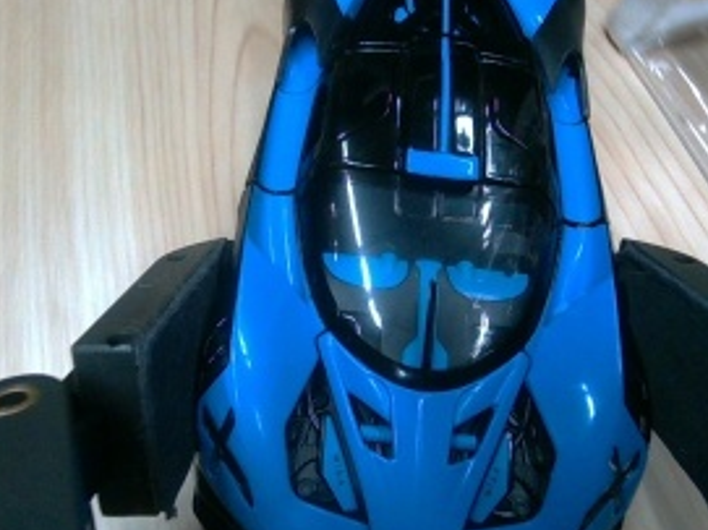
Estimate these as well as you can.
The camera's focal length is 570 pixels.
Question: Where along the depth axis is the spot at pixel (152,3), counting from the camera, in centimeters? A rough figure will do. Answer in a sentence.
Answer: Seen from the camera, the spot at pixel (152,3) lies at a depth of 15 centimeters.

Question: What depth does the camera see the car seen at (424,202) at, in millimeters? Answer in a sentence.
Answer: The z-distance from the camera to the car seen at (424,202) is 81 millimeters.

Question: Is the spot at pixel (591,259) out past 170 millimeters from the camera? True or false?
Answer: false

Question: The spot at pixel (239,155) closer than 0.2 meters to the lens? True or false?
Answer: true

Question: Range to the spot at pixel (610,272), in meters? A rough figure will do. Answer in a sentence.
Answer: From the lens, the spot at pixel (610,272) is about 0.08 meters away.

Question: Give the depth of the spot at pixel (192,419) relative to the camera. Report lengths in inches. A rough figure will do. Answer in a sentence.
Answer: From the viewpoint of this photo, the spot at pixel (192,419) is 3 inches away.

